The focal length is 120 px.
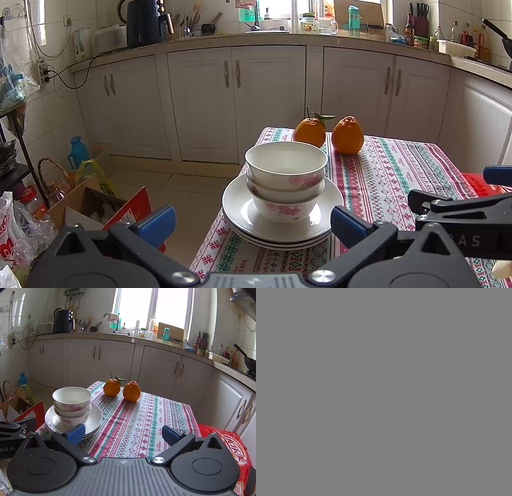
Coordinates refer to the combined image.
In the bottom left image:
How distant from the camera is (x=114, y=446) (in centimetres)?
31.6

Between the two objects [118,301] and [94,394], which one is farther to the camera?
[118,301]

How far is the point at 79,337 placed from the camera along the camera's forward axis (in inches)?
42.90

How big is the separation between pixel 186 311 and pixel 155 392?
4.204 ft

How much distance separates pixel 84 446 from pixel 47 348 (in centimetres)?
145.9

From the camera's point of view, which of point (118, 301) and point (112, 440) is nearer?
point (112, 440)

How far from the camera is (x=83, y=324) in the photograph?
1.38m

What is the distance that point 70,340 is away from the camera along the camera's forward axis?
3.652ft

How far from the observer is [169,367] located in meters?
1.07

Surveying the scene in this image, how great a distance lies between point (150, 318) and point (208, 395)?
123.3cm

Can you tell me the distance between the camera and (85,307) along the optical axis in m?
1.31

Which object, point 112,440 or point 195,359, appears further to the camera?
point 195,359

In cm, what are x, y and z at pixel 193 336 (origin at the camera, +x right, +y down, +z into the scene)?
(95.0, -83.3, 125.4)

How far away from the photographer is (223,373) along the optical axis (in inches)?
30.07

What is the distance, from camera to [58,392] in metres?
0.30

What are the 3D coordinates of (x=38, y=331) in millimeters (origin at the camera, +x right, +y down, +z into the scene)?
(-1228, -951, 1173)

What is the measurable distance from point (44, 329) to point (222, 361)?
2177 mm
